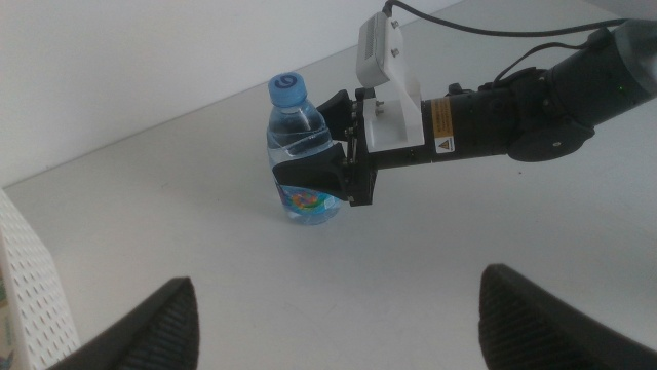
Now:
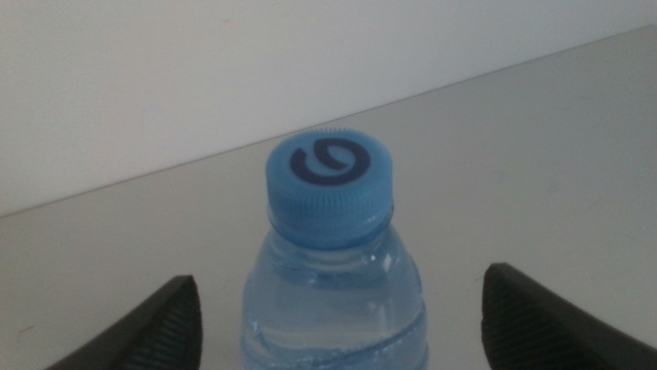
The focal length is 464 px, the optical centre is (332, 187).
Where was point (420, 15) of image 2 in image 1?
out of view
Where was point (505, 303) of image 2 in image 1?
on the gripper
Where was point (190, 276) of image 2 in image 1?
on the gripper
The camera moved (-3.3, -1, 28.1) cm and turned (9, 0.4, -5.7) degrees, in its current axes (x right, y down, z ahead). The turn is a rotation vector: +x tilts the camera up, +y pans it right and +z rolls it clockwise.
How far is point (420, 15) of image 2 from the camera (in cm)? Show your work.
Match in image 1: out of view, so can't triangulate
Depth by eye: about 40.5 cm
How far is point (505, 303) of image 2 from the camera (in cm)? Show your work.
Match in image 1: it moves with the camera, so can't triangulate
Depth by eye: about 10.4 cm
